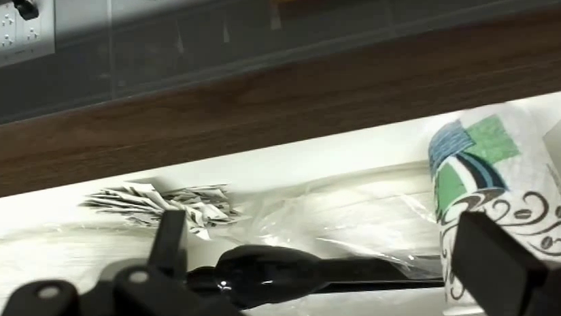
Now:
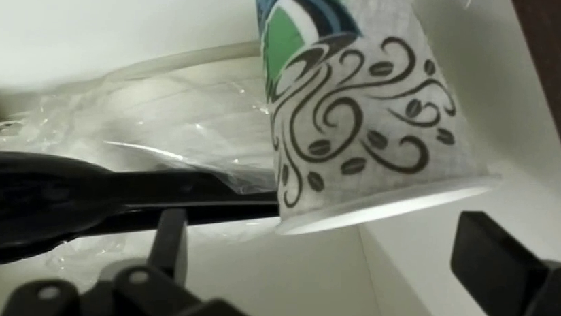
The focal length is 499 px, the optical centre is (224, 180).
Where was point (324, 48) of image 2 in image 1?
[481, 196]
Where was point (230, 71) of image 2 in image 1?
[402, 186]
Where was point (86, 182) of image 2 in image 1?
[304, 265]
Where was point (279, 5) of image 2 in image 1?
[447, 162]
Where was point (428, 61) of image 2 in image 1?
[558, 207]
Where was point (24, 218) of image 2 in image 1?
[267, 289]
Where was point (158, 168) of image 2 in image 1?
[348, 256]
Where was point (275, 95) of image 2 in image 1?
[444, 221]
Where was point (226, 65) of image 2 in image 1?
[398, 181]
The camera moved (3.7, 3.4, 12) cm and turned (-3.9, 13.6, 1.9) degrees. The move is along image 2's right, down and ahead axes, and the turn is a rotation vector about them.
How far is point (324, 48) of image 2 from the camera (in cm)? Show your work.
Match in image 1: (481, 196)
Lens distortion: small
Corrected for the turn = (481, 196) rotated by (3.9, -13.6, -1.9) degrees = (345, 156)
Shift in y = 156 − 48 = 108 px
Pixels from centre = 156 − 180 = -24 px
Depth = (focal length × move down − pixels from centre × move ahead) / shift = (499 × 3.4 − (-24) × 12) / 108 = (1696.6 − (-288)) / 108 = 1984.6 / 108 = 18.4 cm
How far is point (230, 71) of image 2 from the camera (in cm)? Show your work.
Match in image 1: (402, 186)
Lens distortion: small
Corrected for the turn = (402, 186) rotated by (3.9, -13.6, -1.9) degrees = (276, 149)
Shift in y = 149 − 71 = 78 px
Pixels from centre = 149 − 180 = -31 px
Depth = (focal length × move down − pixels from centre × move ahead) / shift = (499 × 3.4 − (-31) × 12) / 78 = (1696.6 − (-372)) / 78 = 2068.6 / 78 = 26.5 cm
